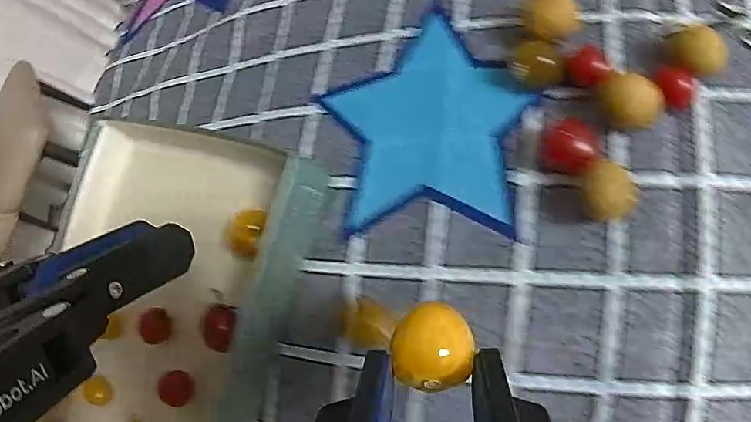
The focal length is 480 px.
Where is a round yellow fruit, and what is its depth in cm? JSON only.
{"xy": [432, 357], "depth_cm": 11.6}
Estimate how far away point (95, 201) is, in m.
0.30
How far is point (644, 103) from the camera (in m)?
0.17
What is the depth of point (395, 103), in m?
0.23
